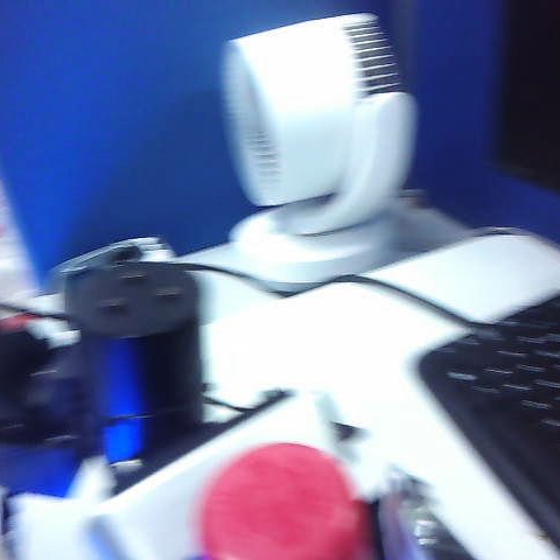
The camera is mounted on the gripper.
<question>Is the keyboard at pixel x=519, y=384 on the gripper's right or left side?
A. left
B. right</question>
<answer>B. right</answer>
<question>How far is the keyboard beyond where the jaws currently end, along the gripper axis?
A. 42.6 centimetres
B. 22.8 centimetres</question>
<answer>B. 22.8 centimetres</answer>
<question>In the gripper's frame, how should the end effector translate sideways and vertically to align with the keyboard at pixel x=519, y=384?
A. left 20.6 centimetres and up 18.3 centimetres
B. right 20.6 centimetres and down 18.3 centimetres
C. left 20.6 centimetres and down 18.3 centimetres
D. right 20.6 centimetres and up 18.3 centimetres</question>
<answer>B. right 20.6 centimetres and down 18.3 centimetres</answer>
